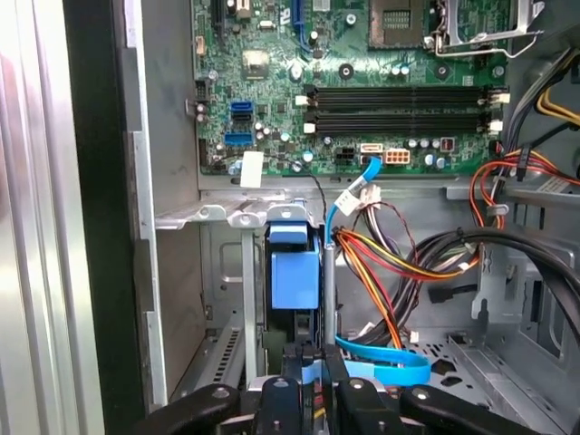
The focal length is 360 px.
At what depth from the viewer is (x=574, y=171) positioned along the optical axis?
29.6 centimetres

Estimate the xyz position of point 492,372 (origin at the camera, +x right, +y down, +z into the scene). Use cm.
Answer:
(15.7, 11.6, 27.5)

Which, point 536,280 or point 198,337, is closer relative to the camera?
point 198,337

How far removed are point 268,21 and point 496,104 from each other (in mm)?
187

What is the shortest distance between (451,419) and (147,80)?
21.7cm

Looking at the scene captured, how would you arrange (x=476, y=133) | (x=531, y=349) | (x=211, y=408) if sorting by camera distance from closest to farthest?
(x=211, y=408), (x=531, y=349), (x=476, y=133)

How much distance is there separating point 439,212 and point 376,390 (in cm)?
23.0

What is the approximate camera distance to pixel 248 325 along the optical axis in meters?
0.169

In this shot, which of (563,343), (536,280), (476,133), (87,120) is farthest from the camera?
(536,280)

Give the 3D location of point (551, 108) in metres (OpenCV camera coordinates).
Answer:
(0.182, -0.080, 0.247)

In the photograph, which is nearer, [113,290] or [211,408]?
[211,408]

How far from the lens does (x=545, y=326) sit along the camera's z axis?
0.297m

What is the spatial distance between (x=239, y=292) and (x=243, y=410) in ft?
0.731

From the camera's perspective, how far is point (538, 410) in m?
0.230

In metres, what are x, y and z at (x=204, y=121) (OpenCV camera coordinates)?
(-0.068, -0.080, 0.283)

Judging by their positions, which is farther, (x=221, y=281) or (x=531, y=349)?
(x=221, y=281)

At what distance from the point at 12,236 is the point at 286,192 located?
25.7 cm

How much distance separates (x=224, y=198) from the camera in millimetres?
310

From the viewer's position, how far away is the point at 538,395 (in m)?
0.242

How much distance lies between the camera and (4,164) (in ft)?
1.038

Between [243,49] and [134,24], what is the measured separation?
0.508ft

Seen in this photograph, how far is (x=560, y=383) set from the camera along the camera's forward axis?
224mm

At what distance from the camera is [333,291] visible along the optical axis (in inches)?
6.87
